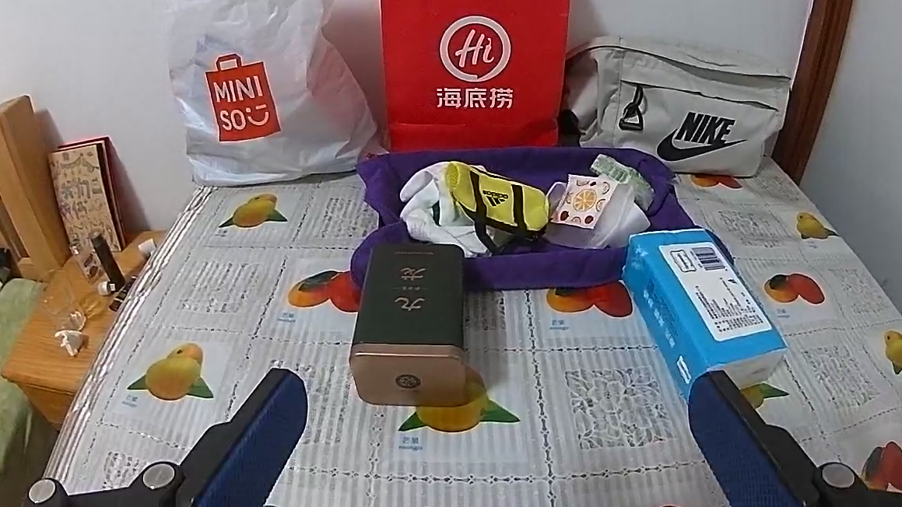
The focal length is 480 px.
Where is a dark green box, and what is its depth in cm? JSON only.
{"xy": [412, 322], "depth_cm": 33.2}
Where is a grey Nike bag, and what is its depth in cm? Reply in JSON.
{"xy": [685, 105], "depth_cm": 59.7}
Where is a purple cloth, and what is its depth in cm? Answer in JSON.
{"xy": [528, 263], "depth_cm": 43.5}
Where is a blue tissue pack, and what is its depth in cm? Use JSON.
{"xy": [701, 307], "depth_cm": 36.4}
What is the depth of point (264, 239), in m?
0.486
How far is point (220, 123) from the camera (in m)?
0.489
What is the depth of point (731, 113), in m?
0.609
